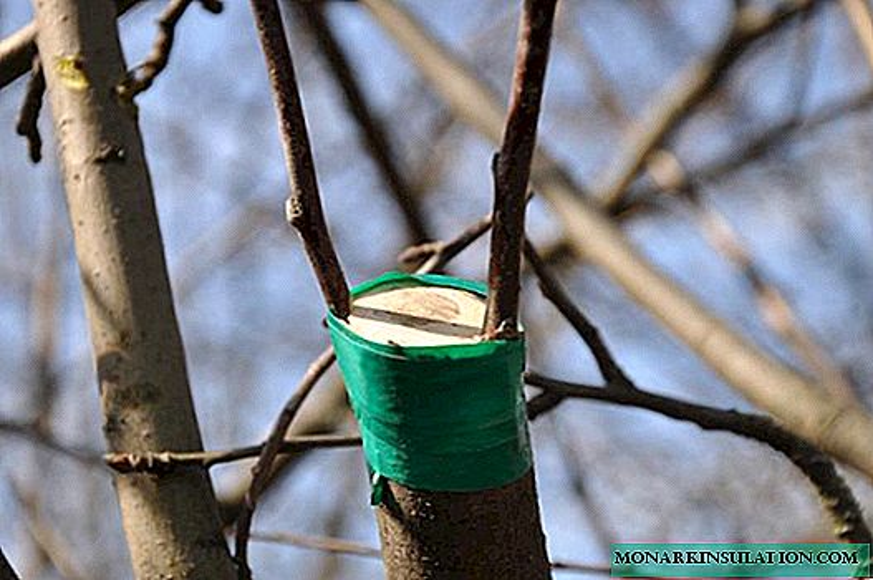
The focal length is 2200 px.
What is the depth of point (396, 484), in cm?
50.2
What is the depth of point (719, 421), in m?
0.632
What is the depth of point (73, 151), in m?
0.654
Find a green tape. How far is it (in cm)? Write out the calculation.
Location: (436, 403)
Edge pixels: (328, 314), (516, 479)
Apparent span = √((516 − 328)² + (479 − 314)²) = 250 px
Real span ≈ 5.6 cm
Depth = focal length × real span / apparent span = 2200 × 5.6 / 250 = 49.3 cm
